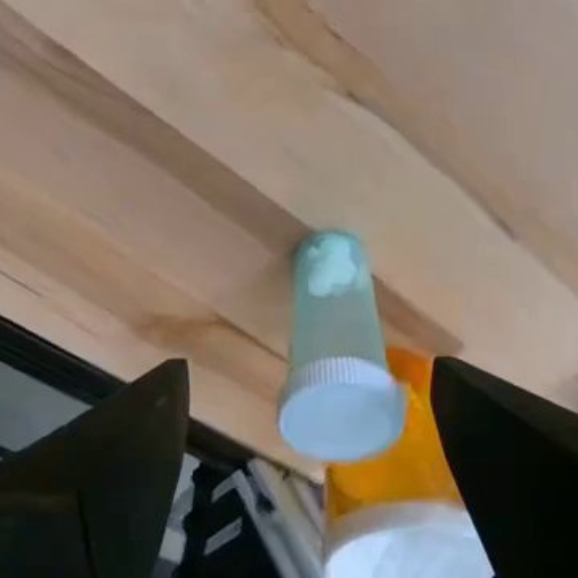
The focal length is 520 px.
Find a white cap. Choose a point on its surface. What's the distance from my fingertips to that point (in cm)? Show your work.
Where the fingertips would meet: at (318, 376), depth ≈ 10.9 cm
White cap: at (341, 402), depth ≈ 10.8 cm
Ahead = object depth - fingertip depth = 10.8 - 10.9 = -0.1 cm
Right of the fingertips ≈ 0.5 cm
Down from the fingertips ≈ 0.5 cm
Distance = √(ahead² + right² + down²) = √((-0.1)² + 0.5² + 0.5²) = 0.7 cm
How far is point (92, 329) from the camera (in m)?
0.182
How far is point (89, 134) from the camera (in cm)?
13.8
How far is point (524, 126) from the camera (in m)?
0.128
